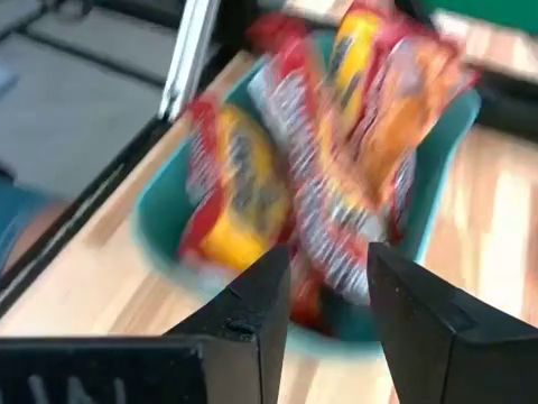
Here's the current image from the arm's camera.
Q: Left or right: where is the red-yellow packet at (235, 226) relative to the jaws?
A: left
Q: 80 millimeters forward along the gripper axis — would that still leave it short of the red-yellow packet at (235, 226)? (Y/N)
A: N
